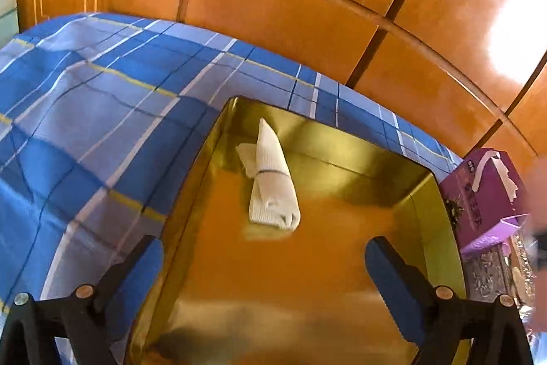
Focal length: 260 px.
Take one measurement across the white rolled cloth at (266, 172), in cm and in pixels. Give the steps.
Actual size ~ 10.1 cm
Edge pixels: (258, 127), (276, 227)
Size in the image = sqrt((276 - 258)**2 + (227 - 127)**2) = 102 px
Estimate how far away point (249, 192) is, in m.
0.24
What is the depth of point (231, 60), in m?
0.40
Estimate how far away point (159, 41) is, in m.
0.39
